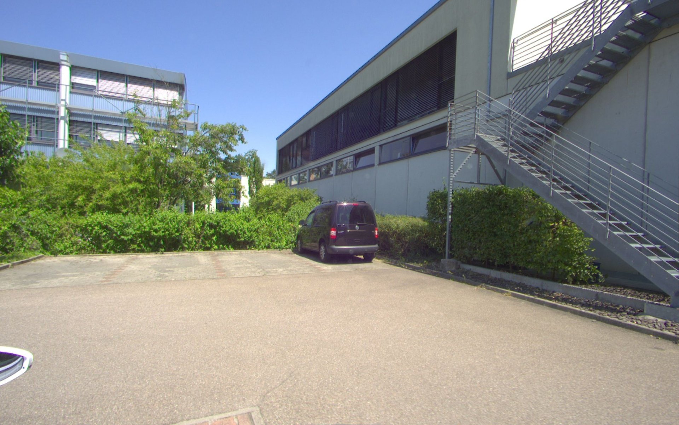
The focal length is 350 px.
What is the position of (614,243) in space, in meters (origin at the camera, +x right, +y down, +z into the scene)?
(4.47, 0.38, 5.67)

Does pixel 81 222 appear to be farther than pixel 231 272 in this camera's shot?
Yes

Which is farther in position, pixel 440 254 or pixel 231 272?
pixel 440 254

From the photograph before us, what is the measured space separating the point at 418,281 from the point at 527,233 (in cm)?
255

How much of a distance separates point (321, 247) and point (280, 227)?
3.71 meters

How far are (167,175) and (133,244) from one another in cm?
286

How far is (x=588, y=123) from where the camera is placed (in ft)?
27.1

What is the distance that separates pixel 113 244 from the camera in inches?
465

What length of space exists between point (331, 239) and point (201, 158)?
8.75 m

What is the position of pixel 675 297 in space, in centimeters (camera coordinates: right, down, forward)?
(478, 107, 494)

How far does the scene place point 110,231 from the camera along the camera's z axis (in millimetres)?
11786

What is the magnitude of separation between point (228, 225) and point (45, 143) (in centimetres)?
1548

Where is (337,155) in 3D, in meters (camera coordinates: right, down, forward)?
(-0.15, -3.99, 22.60)

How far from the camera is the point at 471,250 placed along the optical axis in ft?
28.2

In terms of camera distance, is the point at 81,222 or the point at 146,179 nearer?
the point at 81,222

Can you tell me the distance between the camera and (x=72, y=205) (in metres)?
12.3

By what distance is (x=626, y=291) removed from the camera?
597cm

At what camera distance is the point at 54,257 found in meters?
10.7

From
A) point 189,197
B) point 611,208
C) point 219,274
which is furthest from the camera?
point 189,197

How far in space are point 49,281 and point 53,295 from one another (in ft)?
5.22

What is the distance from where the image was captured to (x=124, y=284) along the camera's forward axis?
7217 millimetres

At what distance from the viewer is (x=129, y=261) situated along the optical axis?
400 inches

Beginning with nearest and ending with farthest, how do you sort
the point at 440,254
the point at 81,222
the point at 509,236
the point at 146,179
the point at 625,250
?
the point at 625,250
the point at 509,236
the point at 440,254
the point at 81,222
the point at 146,179
